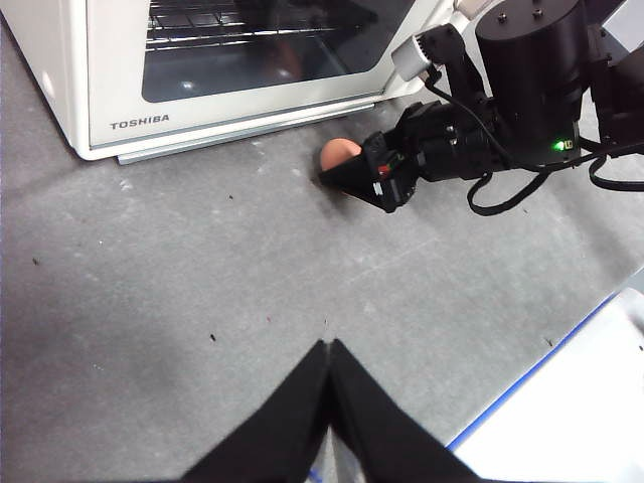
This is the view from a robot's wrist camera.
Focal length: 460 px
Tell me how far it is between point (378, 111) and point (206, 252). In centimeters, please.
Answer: 27.8 centimeters
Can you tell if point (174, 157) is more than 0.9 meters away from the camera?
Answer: no
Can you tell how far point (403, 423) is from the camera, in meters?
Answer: 0.077 meters
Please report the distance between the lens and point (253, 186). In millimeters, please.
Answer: 399 millimeters
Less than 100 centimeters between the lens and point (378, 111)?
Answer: yes
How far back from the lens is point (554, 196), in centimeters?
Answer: 57.6 centimeters
